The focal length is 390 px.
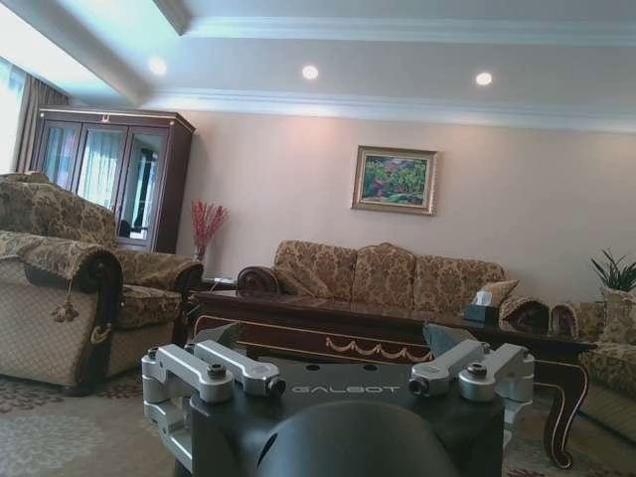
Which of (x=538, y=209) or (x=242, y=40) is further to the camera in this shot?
(x=538, y=209)

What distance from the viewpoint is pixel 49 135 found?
13.141 feet

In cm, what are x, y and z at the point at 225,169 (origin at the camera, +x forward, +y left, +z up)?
(411.3, 92.1, 76.0)

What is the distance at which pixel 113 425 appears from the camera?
1443mm

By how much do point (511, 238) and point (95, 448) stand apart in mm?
3557

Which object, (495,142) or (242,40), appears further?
(495,142)

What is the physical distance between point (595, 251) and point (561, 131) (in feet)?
3.842

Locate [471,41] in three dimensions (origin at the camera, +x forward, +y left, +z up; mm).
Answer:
(2858, -1184, 1487)

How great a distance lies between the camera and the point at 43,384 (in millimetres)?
1763

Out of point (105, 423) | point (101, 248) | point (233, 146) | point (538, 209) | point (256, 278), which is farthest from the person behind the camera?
point (233, 146)

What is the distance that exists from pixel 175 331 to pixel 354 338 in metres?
1.328

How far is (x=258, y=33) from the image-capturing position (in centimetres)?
311.0

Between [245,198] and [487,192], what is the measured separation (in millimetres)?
2388

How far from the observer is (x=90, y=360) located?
1.706m

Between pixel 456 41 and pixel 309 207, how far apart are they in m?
1.917

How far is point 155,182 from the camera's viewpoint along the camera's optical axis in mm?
3782

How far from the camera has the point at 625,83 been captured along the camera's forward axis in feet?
10.461

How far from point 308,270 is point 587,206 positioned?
8.741 feet

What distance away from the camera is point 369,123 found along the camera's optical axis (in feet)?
12.943

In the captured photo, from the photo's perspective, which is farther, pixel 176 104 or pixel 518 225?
pixel 176 104

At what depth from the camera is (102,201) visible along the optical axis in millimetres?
3820

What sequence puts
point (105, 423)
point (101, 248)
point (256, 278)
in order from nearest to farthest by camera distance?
point (105, 423) → point (101, 248) → point (256, 278)

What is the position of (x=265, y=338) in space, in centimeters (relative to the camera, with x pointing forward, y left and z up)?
(172.2, 20.5, -43.0)
